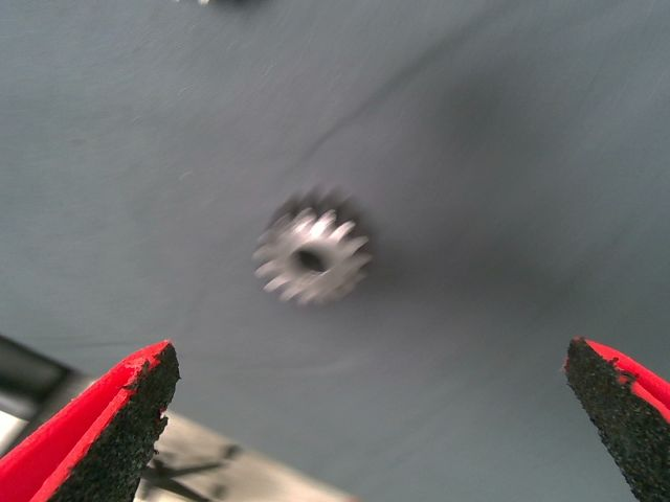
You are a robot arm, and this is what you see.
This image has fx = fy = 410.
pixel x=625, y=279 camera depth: 6.7 inches
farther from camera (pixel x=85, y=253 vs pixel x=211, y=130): pixel x=85, y=253
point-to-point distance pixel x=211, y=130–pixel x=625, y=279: 7.1 inches
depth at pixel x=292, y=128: 6.0 inches
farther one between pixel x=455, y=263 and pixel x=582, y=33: pixel x=455, y=263
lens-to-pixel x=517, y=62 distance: 5.2 inches
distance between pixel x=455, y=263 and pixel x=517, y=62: 3.1 inches
